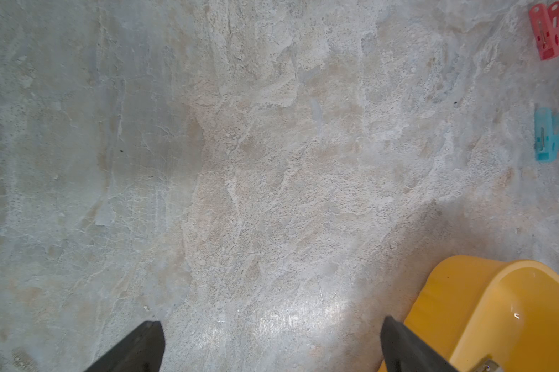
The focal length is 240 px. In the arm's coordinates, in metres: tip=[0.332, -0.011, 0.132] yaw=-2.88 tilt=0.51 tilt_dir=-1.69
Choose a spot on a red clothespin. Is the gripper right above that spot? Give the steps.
Red clothespin: pixel (545, 17)
Spot straight below the gripper: (248, 251)
Offset right in the picture: about 0.319 m
Offset up in the picture: about 0.224 m
Picture right, in the arm's axes = (cos(yaw), sin(yaw)) = (cos(-2.88), sin(-2.88)) = (-0.966, -0.259)
Picture up, in the arm's axes = (-sin(yaw), cos(yaw)) = (0.259, -0.966)
Move = offset right * picture right + offset up * picture up = 0.319 * (-0.966, -0.259) + 0.224 * (0.259, -0.966) = (-0.250, -0.299) m
New position = tip + move = (0.332, -0.011) + (-0.250, -0.299) = (0.082, -0.310) m
Length of the move = sqrt((-0.250)^2 + (-0.299)^2) = 0.390 m
Lined up (within 0.02 m)? 0.390 >= 0.02, so no
